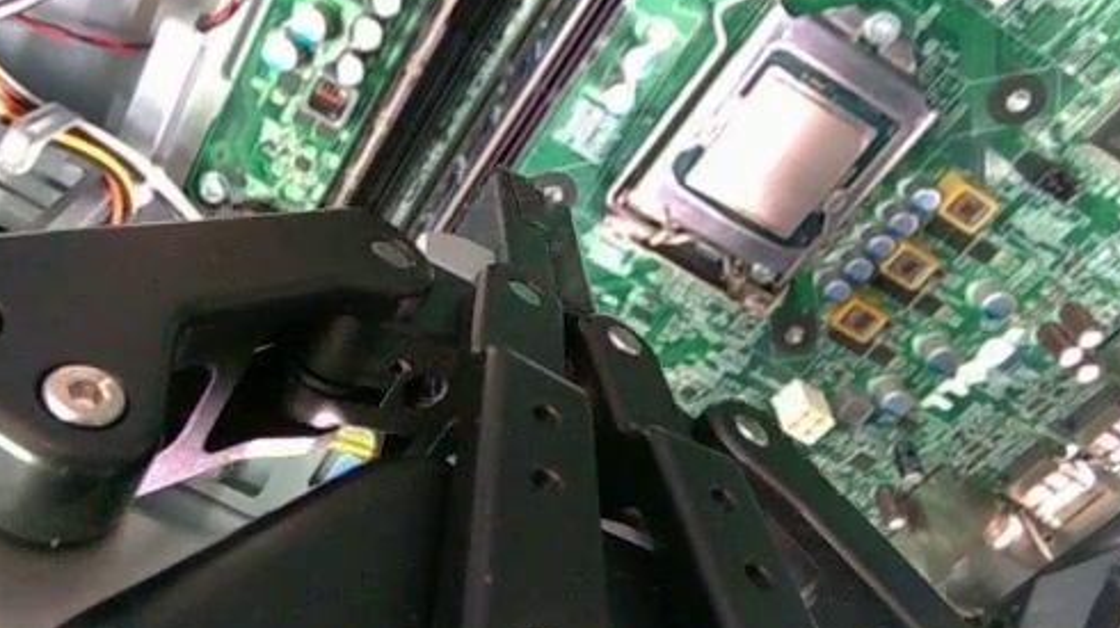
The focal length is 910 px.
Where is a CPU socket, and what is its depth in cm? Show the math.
Pixel: (760, 163)
Endpoints: (675, 261), (864, 44)
Span in the image = √((864 - 675)² + (261 - 44)²) = 288 px
True span ≈ 6.5 cm
Depth = focal length · true span / span in the image = 910 · 6.5 / 288 = 20.5 cm
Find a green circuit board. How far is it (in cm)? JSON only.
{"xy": [1043, 49], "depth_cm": 19.5}
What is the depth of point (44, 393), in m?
0.073
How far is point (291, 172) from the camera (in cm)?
22.9
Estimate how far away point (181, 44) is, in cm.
21.9
